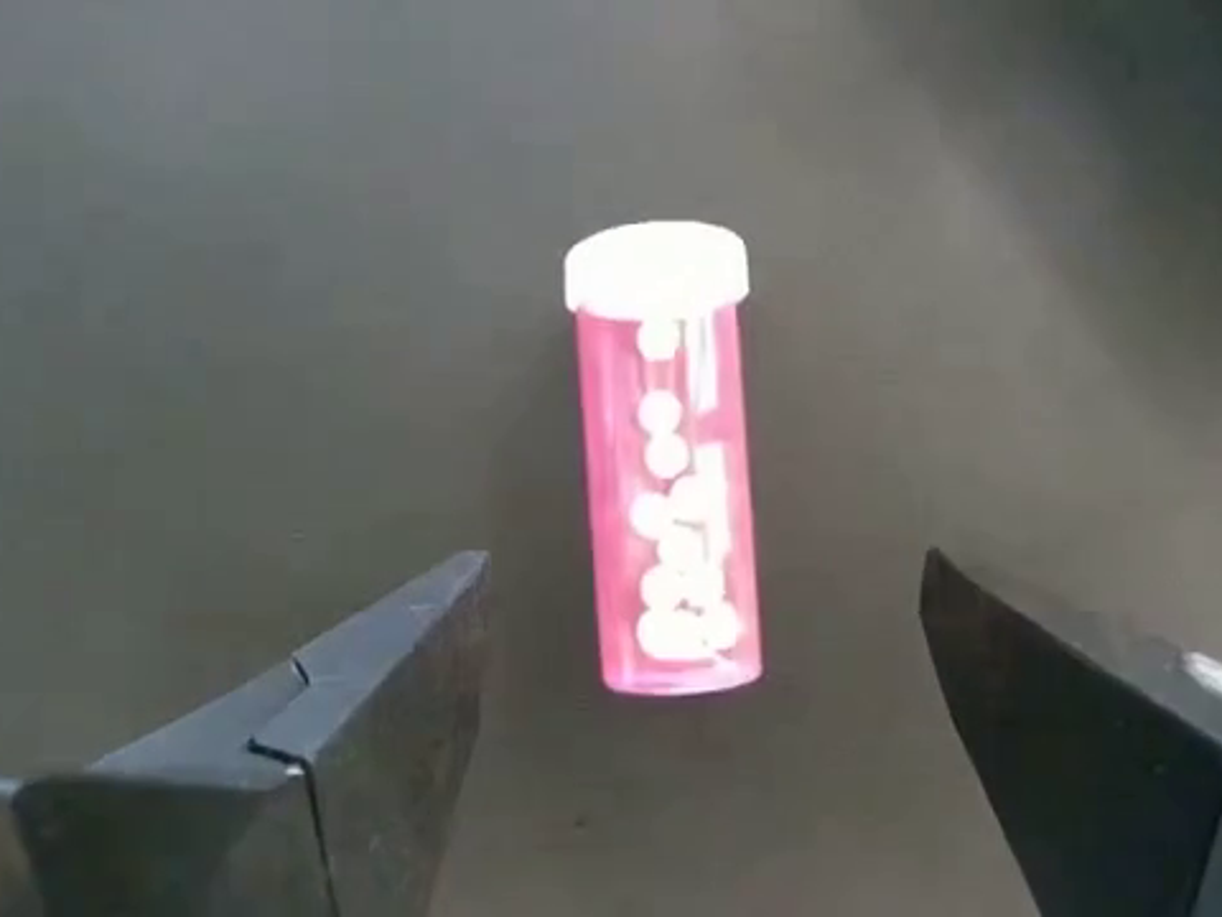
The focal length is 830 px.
<question>What is the length of the pink bottle located at (658, 276) at its widest or tallest, whichever is longer?
A: 1.3 inches
B: 2.7 inches
C: 10.7 inches
D: 5.3 inches</question>
<answer>B</answer>
<question>I'd like to know the width of the pink bottle located at (658, 276).
A: 0.9 inches
B: 0.5 inches</question>
<answer>A</answer>
<question>depth of the pink bottle located at (658, 276)
A: 15.2 inches
B: 4.7 inches
C: 27.3 inches
D: 8.5 inches</question>
<answer>B</answer>
